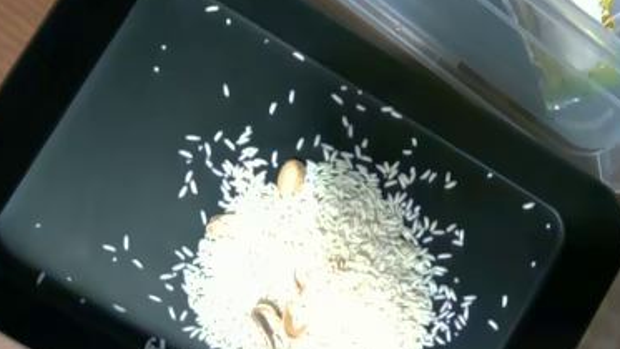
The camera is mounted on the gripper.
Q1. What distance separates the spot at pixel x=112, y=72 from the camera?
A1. approx. 272 mm

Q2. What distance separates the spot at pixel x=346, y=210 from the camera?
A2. approx. 267 mm

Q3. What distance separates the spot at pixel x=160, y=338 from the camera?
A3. approx. 259 mm

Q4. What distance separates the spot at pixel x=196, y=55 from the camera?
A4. approx. 274 mm

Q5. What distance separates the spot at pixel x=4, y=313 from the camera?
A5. approx. 235 mm

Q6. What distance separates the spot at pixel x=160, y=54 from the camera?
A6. approx. 273 mm

